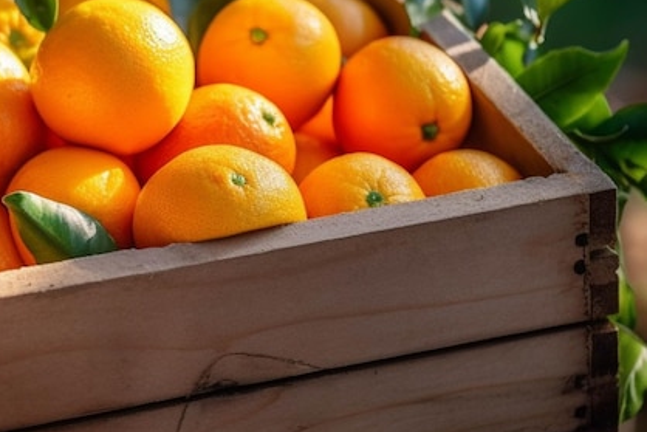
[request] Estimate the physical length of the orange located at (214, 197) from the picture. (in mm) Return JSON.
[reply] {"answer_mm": 71}
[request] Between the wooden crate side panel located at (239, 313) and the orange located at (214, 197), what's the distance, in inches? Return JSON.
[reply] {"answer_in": 2.0}
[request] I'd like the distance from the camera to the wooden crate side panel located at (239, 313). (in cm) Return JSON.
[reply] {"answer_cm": 108.8}
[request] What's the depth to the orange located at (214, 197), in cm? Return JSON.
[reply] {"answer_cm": 109.1}
